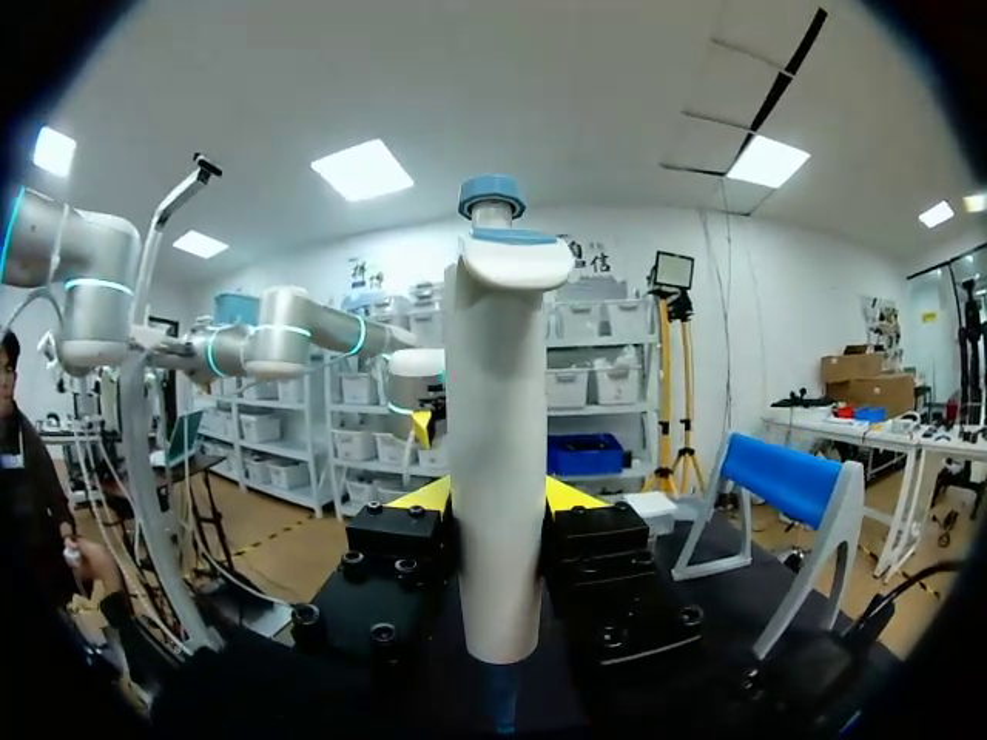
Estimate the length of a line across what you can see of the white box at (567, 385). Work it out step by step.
Actual size ≈ 23.2 cm
Opposite edges: (567, 369), (567, 407)
Size in the image = 407 − 369 = 38 px
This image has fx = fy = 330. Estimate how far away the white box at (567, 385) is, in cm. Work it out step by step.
Distance from the camera = focal length × actual size / size in the image = 330 × 23.2 / 38 = 201.5 cm
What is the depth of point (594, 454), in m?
1.827
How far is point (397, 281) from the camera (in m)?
2.776
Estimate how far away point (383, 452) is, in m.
2.157
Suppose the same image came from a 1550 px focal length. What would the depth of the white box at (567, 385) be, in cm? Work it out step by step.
Distance from the camera = focal length × actual size / size in the image = 1550 × 23.2 / 38 = 946.3 cm
